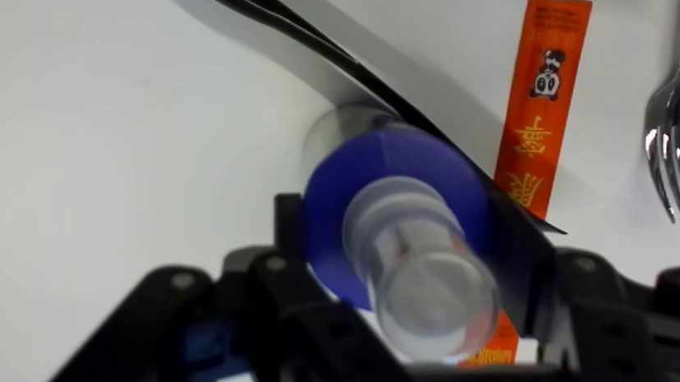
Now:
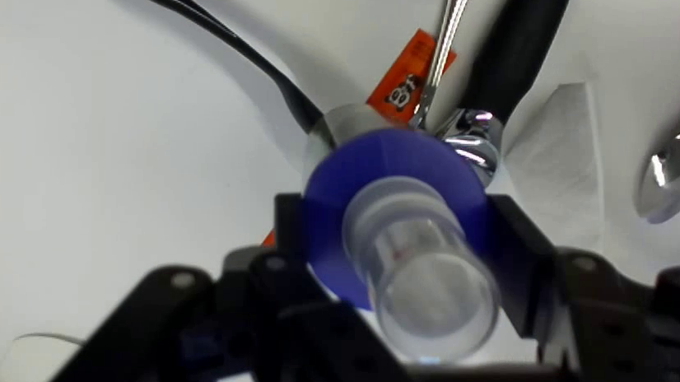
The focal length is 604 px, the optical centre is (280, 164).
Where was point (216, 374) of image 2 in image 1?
on the gripper
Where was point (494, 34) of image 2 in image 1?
out of view
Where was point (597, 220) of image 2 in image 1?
out of view
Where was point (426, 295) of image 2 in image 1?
moved
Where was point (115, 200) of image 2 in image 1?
hidden
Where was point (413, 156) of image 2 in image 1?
moved
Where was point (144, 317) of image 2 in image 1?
on the gripper
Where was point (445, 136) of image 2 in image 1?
out of view
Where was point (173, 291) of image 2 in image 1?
on the gripper
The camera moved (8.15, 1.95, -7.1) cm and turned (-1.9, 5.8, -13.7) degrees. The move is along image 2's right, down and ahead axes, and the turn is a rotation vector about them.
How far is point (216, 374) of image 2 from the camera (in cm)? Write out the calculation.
Same point in image 1: it moves with the camera, so can't triangulate
Depth by eye ≈ 11.9 cm
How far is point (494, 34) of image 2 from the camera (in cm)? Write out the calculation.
Same point in image 1: out of view, so can't triangulate
Depth by eye ≈ 34.7 cm
